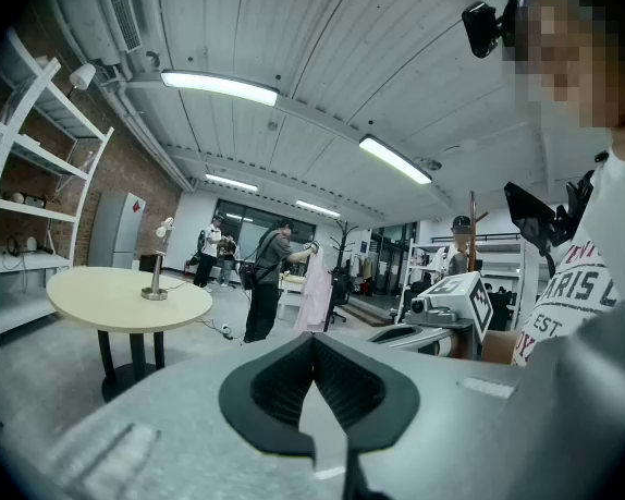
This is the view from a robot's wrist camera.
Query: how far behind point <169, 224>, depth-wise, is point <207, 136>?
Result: Around 1.52 m deeper.
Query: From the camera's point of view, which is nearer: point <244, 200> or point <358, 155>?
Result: Closer: point <358, 155>
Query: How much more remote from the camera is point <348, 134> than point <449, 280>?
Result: Looks like 1.49 m.
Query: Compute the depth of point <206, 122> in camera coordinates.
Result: It's 1.87 m away.
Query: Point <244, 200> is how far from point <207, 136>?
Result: roughly 2.53 m
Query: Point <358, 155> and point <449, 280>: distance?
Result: Best guess: 2.56 m.
